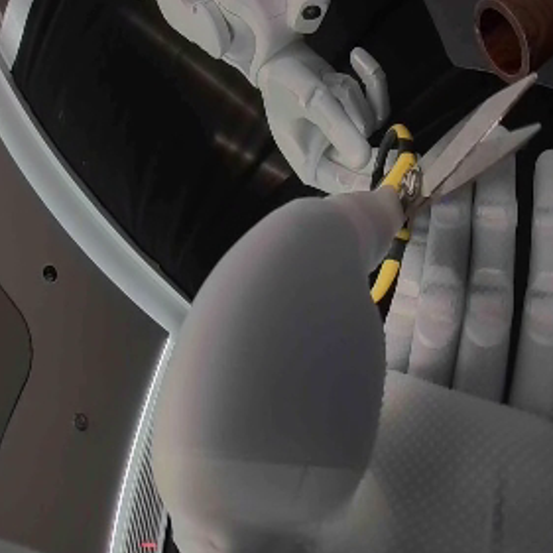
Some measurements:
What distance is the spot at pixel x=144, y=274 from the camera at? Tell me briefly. Roughly 1.47 metres.
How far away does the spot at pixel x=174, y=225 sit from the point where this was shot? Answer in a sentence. I'd say 1.38 metres.
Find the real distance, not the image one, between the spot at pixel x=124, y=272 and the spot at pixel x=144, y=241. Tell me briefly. Around 0.18 metres, point to point.
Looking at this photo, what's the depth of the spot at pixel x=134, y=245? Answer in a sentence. It's 1.47 metres away.
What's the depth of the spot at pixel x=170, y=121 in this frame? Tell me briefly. Estimated at 1.08 metres.
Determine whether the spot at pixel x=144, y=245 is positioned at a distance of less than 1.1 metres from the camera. No
